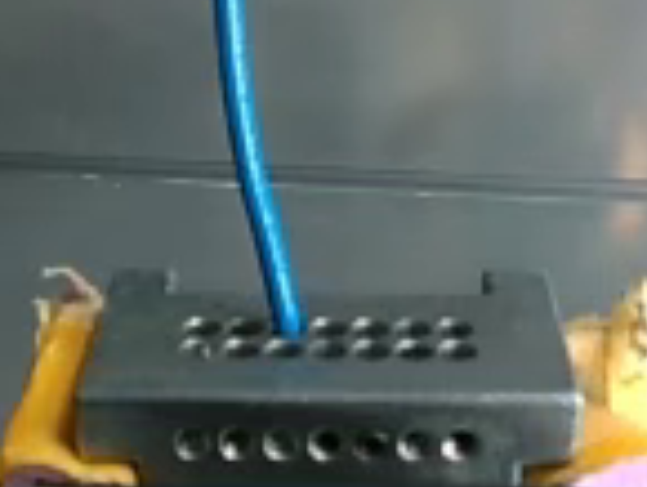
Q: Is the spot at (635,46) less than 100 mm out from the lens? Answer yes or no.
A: no
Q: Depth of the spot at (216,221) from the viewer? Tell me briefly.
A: Roughly 256 mm from the viewpoint.
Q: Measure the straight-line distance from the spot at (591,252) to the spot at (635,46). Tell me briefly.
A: 37 mm or so.
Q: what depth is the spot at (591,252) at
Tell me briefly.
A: Around 242 mm.
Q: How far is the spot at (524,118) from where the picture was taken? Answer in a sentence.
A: I'd say 240 mm.
